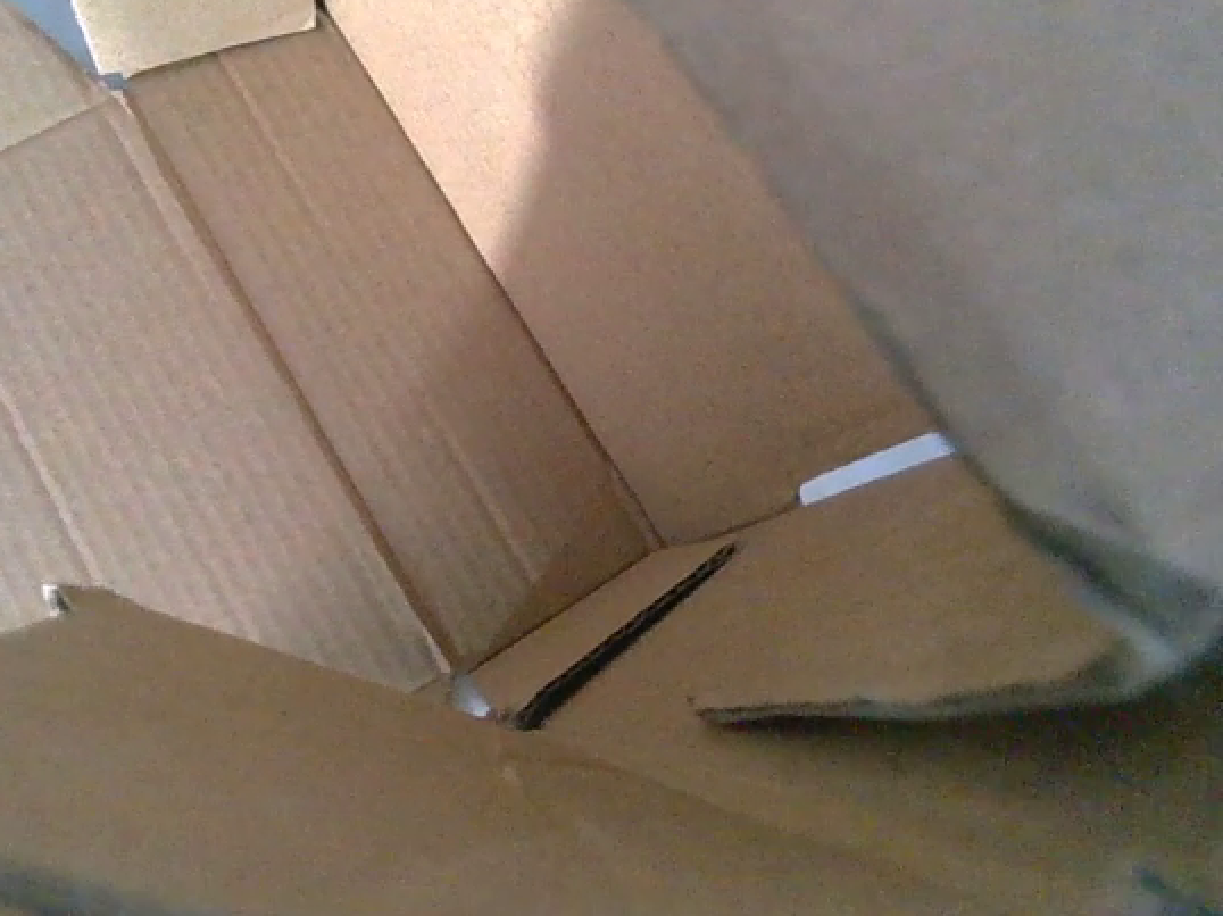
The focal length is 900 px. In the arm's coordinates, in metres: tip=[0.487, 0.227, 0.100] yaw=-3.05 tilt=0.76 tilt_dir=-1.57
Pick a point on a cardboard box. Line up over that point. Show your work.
Cardboard box: pixel (385, 339)
Going straight down, the gripper lands at: (483, 701)
Error right in the picture ≈ -0.020 m
Error up in the picture ≈ 0.073 m
Picture right, in the arm's axes = (cos(yaw), sin(yaw)) = (cos(-3.05), sin(-3.05)) = (-0.996, -0.091)
Picture up, in the arm's axes = (-sin(yaw), cos(yaw)) = (0.091, -0.996)
Move = error right × picture right + error up × picture up = -0.020 × (-0.996, -0.091) + 0.073 × (0.091, -0.996) = (0.027, -0.071) m
Goal = tip + move = (0.487, 0.227) + (0.027, -0.071) = (0.514, 0.156) m
Length of the move = √(0.027² + (-0.071)²) = 0.076 m
Lined up to begin with (within 0.02 m)? 0.076 ≥ 0.02, so no
